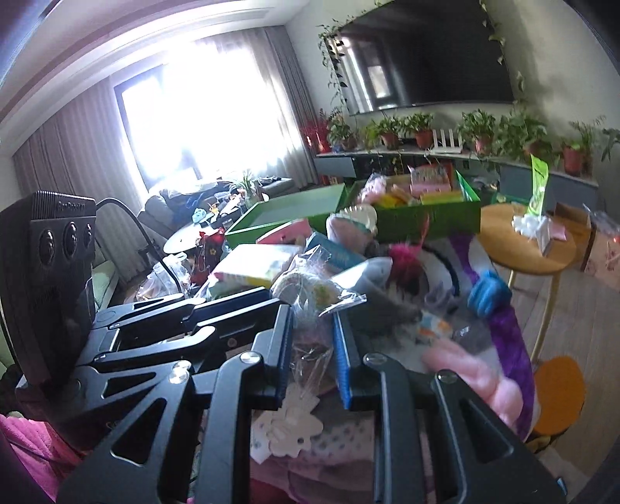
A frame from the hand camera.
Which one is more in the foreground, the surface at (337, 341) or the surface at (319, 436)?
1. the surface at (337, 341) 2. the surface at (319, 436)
1
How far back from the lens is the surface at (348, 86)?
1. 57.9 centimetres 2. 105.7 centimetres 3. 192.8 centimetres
3
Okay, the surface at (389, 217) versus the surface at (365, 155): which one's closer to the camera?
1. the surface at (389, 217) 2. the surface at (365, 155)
1
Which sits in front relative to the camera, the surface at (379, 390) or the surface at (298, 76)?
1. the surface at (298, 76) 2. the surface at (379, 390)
2
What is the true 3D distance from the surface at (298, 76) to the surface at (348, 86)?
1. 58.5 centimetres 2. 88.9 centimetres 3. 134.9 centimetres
2
